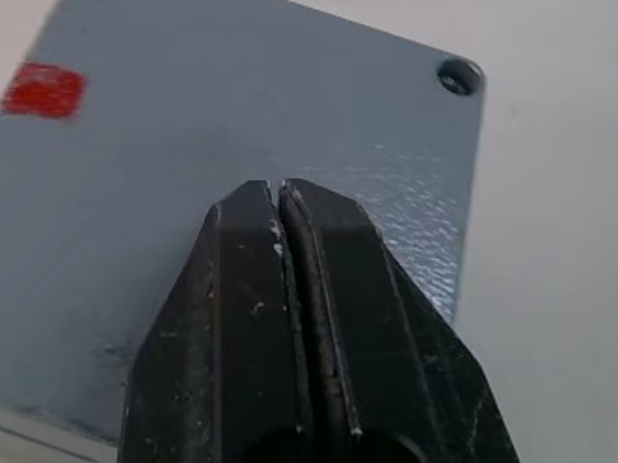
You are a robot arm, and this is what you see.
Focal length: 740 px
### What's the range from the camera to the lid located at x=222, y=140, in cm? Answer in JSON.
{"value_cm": 10.8}

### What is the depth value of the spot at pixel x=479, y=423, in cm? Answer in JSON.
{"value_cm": 6.5}

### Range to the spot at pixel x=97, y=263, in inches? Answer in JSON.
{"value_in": 3.8}

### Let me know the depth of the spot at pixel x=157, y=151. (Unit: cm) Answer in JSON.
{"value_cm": 10.5}

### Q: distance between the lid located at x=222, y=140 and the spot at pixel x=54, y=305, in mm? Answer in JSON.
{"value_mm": 35}

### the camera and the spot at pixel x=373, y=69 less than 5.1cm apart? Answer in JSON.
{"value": false}

